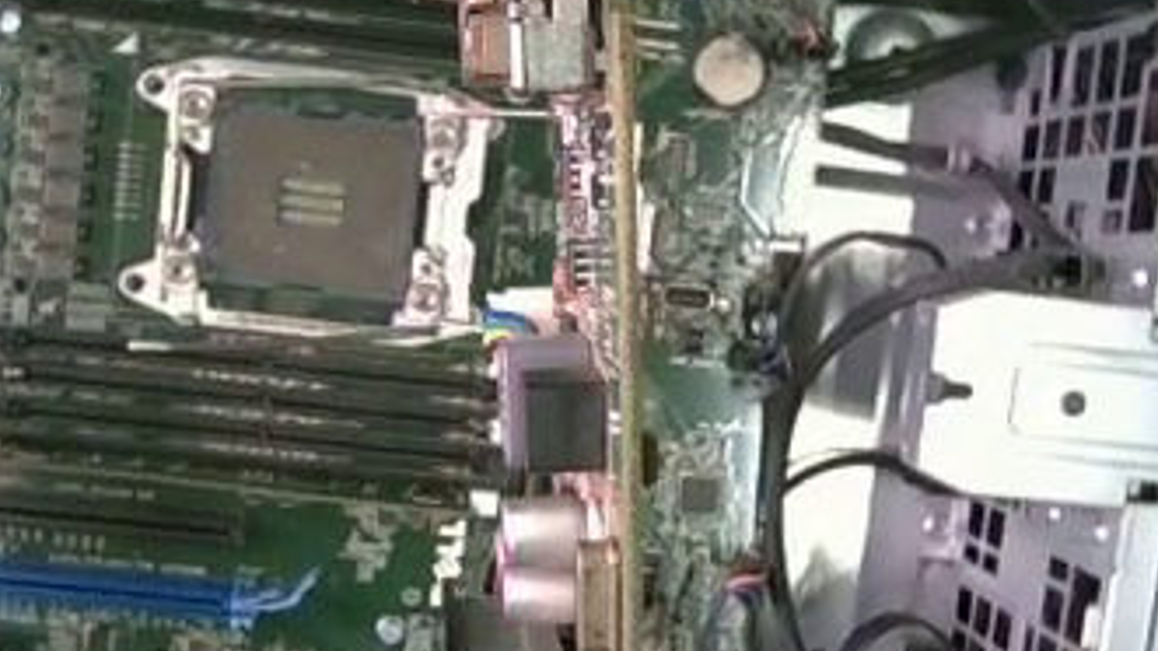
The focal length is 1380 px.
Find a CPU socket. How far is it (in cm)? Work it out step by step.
Position in the image: (316, 183)
Opposite edges: (163, 187), (470, 215)
Size in the image = sqrt((470 - 163)**2 + (215 - 187)**2) = 308 px
Real size ~ 8.6 cm
Depth = focal length * real size / size in the image = 1380 * 8.6 / 308 = 38.5 cm
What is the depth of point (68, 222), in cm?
38.3
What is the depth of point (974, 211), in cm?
41.4
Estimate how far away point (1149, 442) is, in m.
0.326
